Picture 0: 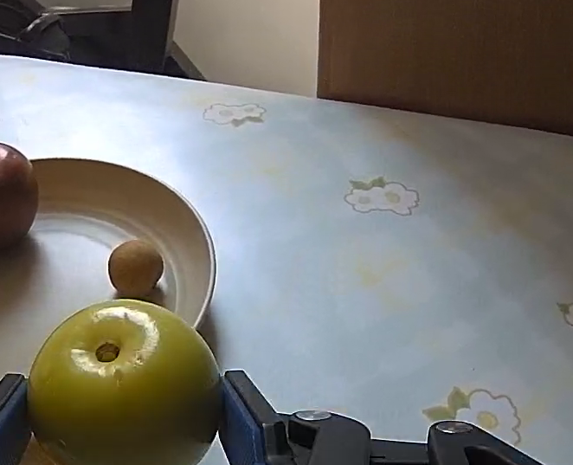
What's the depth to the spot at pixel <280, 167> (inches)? 16.5 inches
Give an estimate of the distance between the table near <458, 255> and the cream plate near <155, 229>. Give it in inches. 6.7 inches
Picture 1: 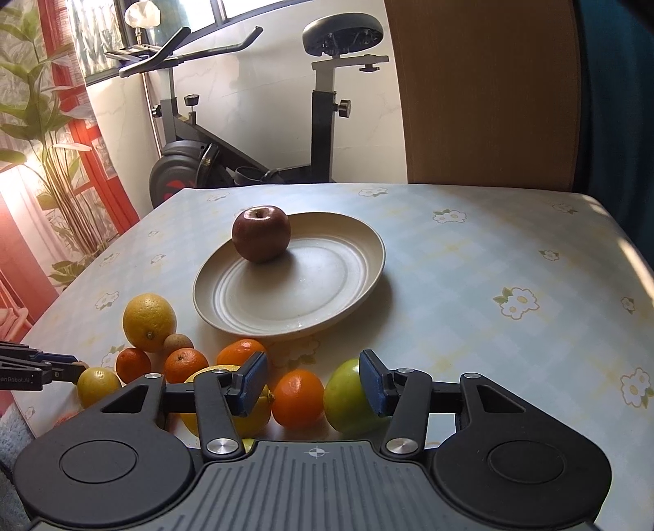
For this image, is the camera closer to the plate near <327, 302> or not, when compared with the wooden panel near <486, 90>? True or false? True
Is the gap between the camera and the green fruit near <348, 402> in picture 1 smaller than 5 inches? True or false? False
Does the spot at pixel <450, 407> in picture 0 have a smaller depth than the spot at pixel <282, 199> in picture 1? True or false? True
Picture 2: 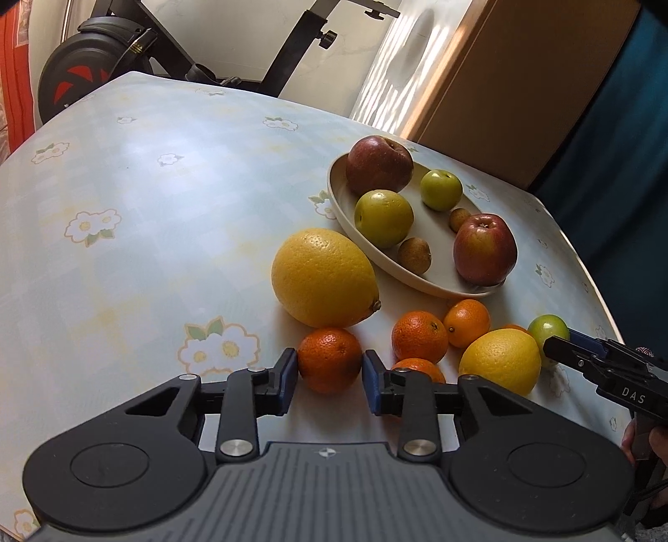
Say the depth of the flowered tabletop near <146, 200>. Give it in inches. 8.2 inches
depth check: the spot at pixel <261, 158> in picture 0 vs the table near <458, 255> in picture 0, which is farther The spot at pixel <261, 158> in picture 0
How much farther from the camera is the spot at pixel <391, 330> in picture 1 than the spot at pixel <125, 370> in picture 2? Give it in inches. 4.3 inches
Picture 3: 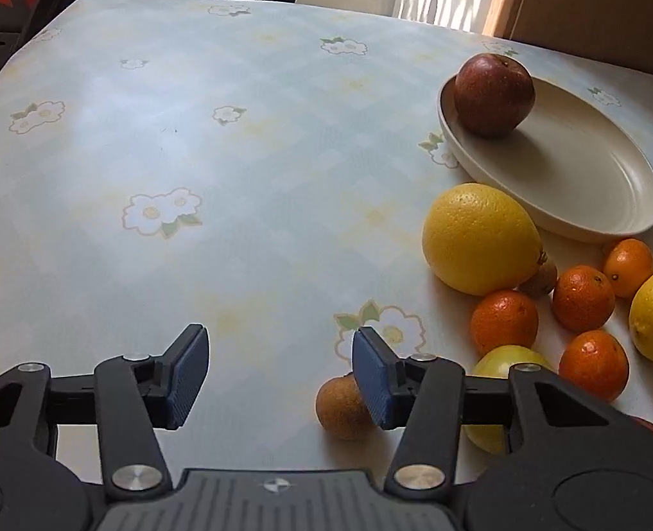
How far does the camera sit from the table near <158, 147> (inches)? 11.6 inches
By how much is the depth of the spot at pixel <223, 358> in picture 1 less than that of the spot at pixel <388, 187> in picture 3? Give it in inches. 3.3 inches
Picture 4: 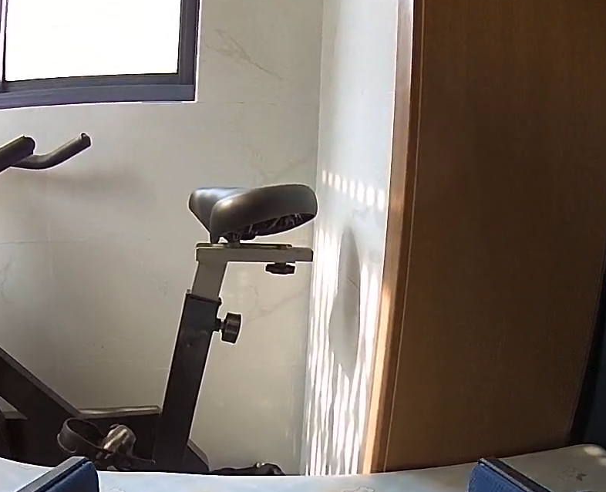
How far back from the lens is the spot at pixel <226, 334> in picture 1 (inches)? 10.9 inches
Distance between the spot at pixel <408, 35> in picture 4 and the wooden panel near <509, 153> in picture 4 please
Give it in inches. 7.4 inches
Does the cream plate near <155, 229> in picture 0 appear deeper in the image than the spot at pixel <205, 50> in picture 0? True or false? False
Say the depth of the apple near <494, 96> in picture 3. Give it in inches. 12.3 inches
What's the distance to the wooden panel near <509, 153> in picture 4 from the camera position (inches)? 26.6 inches
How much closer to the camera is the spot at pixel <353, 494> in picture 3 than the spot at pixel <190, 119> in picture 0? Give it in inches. 15.8 inches
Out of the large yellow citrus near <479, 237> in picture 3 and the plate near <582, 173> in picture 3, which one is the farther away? The plate
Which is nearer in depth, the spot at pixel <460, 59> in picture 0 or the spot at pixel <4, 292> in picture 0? The spot at pixel <4, 292> in picture 0
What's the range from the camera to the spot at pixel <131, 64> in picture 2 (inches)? 21.3 inches
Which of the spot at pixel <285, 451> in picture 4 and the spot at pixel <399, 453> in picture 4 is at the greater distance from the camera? The spot at pixel <285, 451> in picture 4
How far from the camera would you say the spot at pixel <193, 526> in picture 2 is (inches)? 1.4 inches
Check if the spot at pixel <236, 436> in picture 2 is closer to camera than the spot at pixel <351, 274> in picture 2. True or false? True
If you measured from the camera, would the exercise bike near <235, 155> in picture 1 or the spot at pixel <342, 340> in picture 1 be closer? The spot at pixel <342, 340> in picture 1
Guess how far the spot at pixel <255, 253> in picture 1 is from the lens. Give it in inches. 12.9 inches
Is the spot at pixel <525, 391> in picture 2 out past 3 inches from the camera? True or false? True
